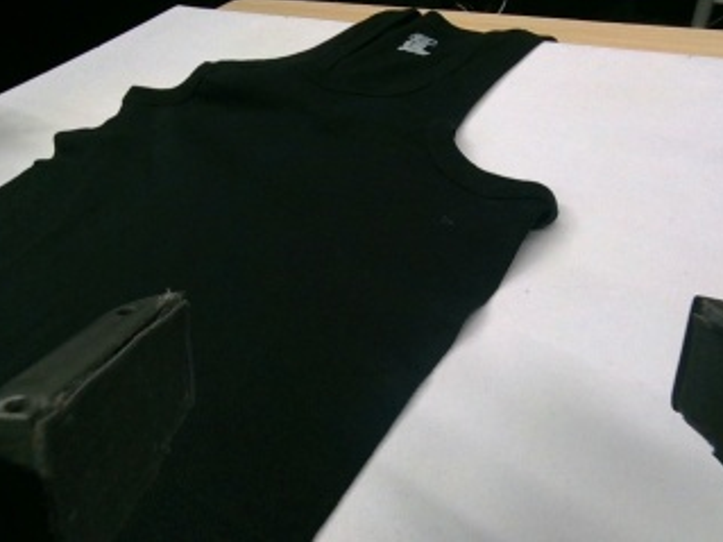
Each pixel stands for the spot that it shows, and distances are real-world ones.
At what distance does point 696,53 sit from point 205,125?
385 mm

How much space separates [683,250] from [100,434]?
23.4 cm

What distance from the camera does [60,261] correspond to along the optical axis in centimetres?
29.8

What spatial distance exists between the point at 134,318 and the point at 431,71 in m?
0.352

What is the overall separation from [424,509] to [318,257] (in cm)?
13.3

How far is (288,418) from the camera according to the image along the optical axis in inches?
7.64

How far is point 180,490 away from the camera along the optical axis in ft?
0.597

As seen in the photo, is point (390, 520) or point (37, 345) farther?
point (37, 345)

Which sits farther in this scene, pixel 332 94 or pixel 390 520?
pixel 332 94

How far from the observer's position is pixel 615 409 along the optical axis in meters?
0.172

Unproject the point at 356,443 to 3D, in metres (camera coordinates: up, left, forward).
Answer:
(-0.064, 0.002, 0.182)

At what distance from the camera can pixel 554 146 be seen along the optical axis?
0.286 m

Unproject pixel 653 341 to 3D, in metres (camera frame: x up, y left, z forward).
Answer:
(-0.027, -0.114, 0.187)

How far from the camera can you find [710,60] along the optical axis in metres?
0.319

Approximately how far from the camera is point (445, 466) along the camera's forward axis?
0.171m

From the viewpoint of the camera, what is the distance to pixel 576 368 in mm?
186

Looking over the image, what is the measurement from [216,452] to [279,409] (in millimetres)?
28

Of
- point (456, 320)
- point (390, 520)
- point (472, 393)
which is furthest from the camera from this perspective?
point (456, 320)

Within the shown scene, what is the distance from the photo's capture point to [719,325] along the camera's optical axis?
3.10 inches

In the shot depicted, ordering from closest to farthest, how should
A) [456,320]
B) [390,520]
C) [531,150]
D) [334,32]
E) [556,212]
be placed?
1. [390,520]
2. [456,320]
3. [556,212]
4. [531,150]
5. [334,32]

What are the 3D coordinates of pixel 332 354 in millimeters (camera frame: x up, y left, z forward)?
(-36, 12, 211)

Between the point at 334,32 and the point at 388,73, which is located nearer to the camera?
the point at 388,73

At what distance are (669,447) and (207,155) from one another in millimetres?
318
